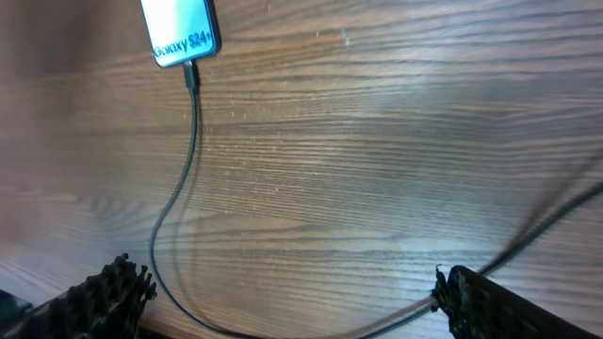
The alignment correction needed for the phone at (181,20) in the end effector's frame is 10.1 cm to the left and 7.8 cm up.
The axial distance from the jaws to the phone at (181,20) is 21.3 cm.
